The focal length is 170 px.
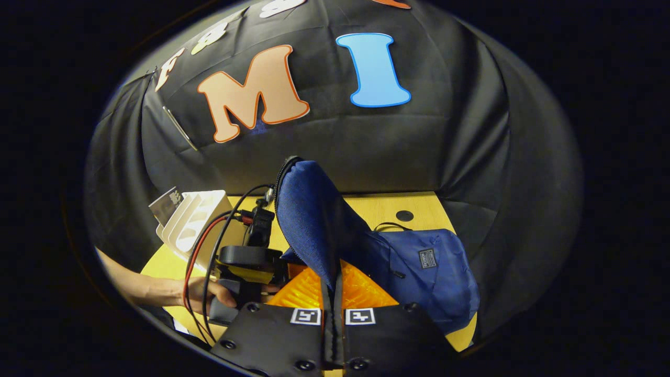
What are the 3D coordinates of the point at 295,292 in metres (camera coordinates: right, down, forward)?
(-0.025, 0.071, 0.087)

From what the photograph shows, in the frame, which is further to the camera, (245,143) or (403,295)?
(245,143)

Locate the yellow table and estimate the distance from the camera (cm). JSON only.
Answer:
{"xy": [387, 206], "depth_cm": 51.1}

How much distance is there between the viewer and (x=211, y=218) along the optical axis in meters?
0.342

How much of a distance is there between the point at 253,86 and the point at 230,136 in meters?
0.223

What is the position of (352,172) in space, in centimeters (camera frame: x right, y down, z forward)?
(5.5, -7.6, 52.7)

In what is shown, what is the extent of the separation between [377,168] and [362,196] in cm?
13.1

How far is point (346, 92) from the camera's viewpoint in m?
0.369

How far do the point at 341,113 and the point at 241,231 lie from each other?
499 millimetres

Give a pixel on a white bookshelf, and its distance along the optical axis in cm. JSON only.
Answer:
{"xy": [193, 223], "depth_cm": 27.7}

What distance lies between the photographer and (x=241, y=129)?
1.534 feet

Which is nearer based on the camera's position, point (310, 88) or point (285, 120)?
point (310, 88)

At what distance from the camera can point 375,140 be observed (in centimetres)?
44.4

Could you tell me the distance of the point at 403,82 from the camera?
32.0cm

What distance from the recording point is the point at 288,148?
50.4cm

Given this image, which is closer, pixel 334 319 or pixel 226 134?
pixel 334 319

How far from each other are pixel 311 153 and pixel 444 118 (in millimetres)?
422

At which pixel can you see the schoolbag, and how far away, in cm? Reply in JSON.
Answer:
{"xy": [429, 273], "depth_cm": 24.9}

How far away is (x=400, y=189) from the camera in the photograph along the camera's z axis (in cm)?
53.9

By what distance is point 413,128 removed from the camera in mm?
397
